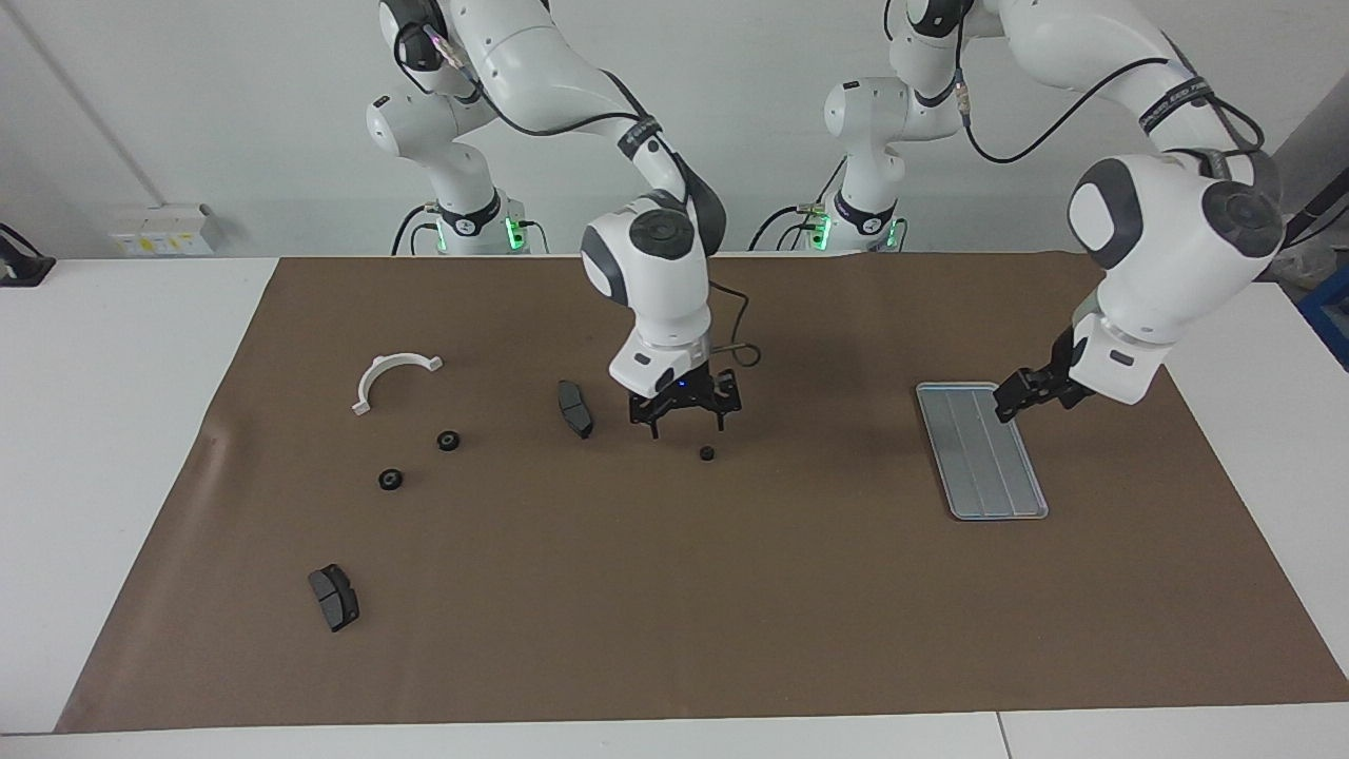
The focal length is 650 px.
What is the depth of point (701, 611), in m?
0.853
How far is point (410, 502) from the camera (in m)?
0.936
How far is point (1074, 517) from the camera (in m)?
0.947
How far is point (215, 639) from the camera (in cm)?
82.1
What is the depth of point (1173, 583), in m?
0.893
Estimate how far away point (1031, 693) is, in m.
0.804
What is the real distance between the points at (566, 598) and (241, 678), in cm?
40.1
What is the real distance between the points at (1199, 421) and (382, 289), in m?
1.415
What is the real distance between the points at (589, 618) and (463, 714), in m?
0.182
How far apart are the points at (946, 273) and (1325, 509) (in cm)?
66.0
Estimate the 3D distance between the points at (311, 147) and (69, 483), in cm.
110.6
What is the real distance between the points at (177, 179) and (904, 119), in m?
1.879
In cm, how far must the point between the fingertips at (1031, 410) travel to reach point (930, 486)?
20.4
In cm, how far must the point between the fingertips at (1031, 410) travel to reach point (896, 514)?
23.8
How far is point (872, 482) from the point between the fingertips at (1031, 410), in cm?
24.6
